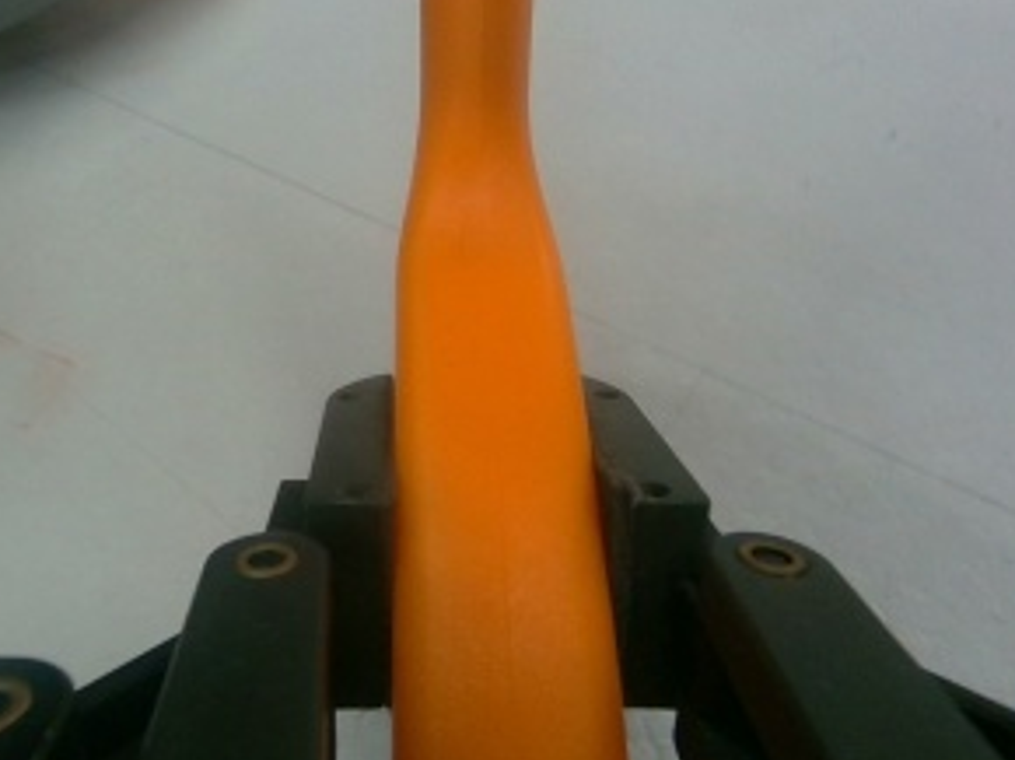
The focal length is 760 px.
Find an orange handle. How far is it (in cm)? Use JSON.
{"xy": [505, 691], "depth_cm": 7.2}
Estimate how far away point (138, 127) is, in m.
0.279
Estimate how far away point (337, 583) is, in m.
0.078
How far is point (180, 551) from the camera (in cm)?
18.5
